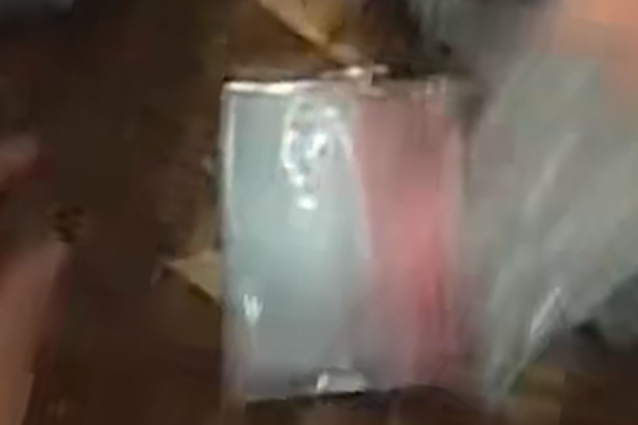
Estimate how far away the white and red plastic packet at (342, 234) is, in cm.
63.9
